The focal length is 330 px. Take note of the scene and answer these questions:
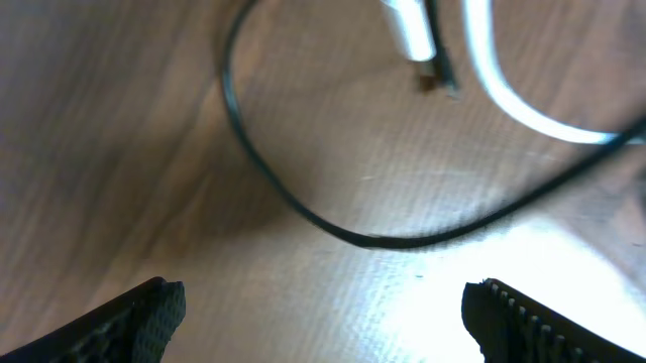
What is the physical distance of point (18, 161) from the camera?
0.18m

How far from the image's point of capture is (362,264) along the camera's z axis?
0.605ft

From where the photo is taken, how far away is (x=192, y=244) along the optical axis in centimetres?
18.1

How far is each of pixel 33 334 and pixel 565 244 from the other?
0.30 meters

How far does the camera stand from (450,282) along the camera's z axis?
18.6 centimetres

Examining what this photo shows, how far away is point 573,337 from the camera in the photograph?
6.3 centimetres

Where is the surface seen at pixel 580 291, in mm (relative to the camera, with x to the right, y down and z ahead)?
(148, 64, 188)

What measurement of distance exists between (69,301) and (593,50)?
330mm

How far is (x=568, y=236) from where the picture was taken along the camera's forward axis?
18.8 centimetres

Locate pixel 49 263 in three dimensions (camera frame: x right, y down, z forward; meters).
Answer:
(-0.152, 0.045, 0.179)

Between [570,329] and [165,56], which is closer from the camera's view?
[570,329]

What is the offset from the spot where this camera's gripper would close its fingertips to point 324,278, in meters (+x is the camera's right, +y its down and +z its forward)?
(0.000, 0.021, 0.088)

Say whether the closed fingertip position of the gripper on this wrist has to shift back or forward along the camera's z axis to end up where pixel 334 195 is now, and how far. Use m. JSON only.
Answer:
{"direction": "forward", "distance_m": 0.089}

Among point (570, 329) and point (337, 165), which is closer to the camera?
point (570, 329)

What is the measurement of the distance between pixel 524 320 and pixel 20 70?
0.838ft

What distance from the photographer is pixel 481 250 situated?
0.19 m

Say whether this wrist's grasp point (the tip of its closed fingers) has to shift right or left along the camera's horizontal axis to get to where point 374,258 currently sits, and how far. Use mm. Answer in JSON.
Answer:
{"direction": "right", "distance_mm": 29}

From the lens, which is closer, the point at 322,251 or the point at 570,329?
the point at 570,329

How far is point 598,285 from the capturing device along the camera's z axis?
189 millimetres

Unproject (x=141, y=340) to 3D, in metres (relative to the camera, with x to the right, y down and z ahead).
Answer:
(-0.046, 0.040, 0.082)

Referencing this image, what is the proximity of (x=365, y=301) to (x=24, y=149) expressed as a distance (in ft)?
0.68

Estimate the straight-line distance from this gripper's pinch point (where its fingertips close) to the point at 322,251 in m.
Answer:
0.09

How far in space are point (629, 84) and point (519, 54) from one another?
6.7 centimetres

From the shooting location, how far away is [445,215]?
18.6 cm

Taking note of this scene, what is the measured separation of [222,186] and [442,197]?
0.406ft
